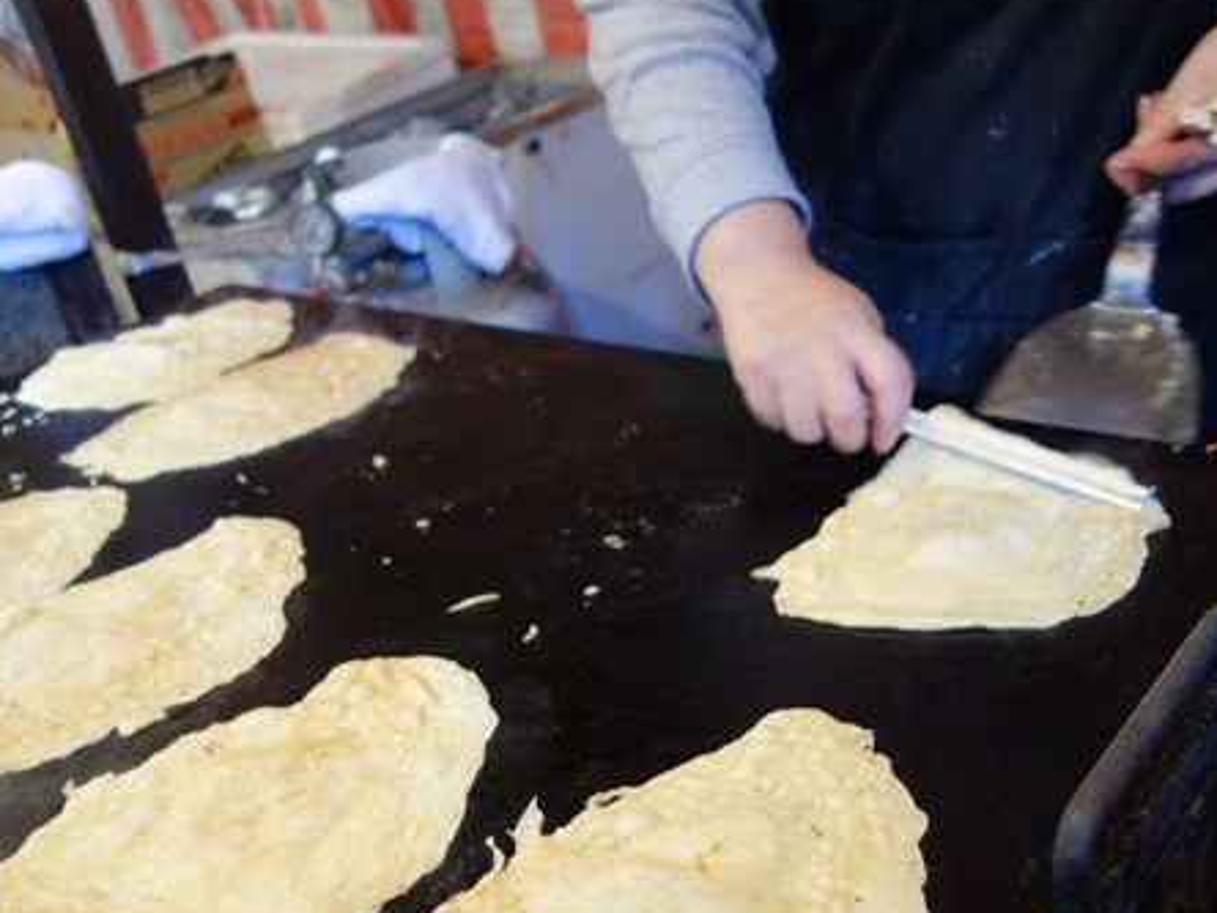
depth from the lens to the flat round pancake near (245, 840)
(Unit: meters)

0.85 m

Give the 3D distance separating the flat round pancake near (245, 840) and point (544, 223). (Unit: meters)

1.02 m

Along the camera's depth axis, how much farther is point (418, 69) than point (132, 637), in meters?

1.06 m

